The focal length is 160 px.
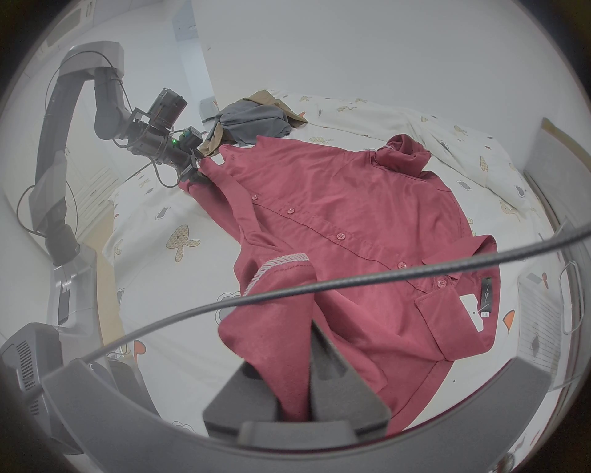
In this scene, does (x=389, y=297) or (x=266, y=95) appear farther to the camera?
(x=266, y=95)

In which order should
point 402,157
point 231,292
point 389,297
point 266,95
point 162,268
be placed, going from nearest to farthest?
point 389,297
point 231,292
point 162,268
point 402,157
point 266,95

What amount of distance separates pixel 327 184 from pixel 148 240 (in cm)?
40.5

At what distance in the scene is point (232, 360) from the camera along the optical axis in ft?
0.454

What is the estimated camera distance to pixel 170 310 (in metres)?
0.179

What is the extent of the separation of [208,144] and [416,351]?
0.871m

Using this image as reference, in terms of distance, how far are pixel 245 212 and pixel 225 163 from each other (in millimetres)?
247

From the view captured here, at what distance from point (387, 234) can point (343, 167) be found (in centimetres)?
19.2

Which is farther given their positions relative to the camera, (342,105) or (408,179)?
(342,105)

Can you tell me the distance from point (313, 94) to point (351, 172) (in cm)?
110.2

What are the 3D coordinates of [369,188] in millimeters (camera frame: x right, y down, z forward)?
(139, -90, 275)

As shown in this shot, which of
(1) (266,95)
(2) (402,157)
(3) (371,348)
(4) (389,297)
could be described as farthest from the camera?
(1) (266,95)

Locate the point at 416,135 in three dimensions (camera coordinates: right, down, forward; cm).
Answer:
(39.9, -33.0, 38.7)

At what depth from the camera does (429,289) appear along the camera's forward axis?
15.4cm

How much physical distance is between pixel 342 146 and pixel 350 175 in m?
0.217

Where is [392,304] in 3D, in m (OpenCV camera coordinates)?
(0.104, 0.072, 0.146)

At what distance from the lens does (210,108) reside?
350.2cm

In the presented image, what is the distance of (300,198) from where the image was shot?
0.918ft

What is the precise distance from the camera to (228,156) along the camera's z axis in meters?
0.386

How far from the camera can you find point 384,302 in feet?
0.495

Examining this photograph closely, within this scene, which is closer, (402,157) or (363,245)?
(363,245)

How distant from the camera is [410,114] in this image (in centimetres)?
54.7

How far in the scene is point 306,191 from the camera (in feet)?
0.953
